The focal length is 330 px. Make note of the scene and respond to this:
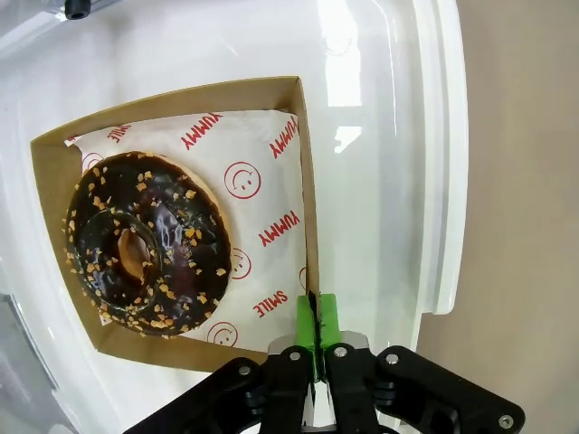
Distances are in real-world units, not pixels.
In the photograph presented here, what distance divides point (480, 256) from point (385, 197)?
0.069 metres

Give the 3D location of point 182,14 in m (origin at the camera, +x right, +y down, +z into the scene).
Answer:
(-0.047, -0.097, 0.125)

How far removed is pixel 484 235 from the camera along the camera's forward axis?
0.511 feet

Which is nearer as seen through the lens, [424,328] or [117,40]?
[117,40]

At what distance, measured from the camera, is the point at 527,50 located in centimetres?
12.7

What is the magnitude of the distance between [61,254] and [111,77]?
99 millimetres

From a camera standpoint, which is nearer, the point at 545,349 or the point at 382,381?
the point at 382,381

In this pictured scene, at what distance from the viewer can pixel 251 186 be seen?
0.150m

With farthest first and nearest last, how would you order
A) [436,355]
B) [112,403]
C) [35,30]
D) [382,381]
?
[112,403], [436,355], [35,30], [382,381]

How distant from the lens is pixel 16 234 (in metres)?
0.171

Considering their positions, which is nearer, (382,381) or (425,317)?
(382,381)

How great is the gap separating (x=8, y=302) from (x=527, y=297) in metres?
0.372

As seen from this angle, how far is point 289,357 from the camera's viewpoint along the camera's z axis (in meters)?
0.101

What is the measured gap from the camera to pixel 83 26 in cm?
12.3

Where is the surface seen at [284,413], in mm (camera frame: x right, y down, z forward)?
(0, 49, 76)

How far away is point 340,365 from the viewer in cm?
9.4

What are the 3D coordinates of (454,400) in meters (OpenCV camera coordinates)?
(0.047, 0.048, 0.072)

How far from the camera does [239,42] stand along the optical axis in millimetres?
129

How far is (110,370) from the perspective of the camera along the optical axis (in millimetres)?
207

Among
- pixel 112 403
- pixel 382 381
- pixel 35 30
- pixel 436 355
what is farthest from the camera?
pixel 112 403

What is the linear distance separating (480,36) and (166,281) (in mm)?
194

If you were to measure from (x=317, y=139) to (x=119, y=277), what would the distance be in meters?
0.115

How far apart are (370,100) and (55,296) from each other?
9.10 inches
